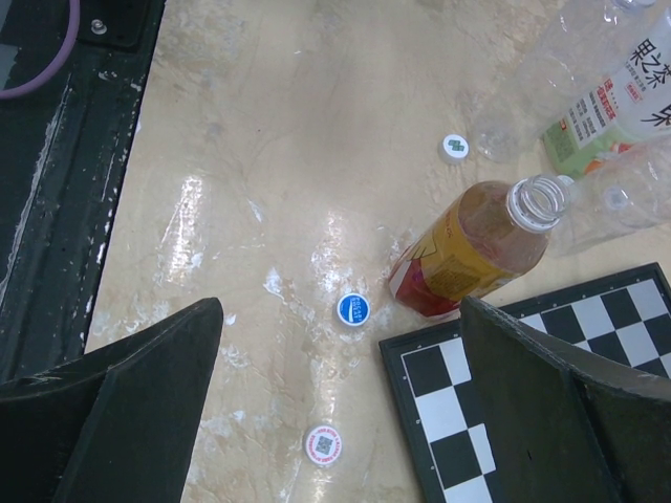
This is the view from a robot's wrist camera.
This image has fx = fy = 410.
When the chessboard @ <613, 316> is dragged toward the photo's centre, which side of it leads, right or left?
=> left
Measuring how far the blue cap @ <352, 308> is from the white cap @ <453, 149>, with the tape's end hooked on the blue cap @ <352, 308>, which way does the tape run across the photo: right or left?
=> right
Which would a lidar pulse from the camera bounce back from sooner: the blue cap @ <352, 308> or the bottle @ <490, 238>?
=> the bottle
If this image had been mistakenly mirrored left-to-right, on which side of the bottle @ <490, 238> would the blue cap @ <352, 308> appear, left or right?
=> right
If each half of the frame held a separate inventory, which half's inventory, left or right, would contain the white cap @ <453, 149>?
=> right
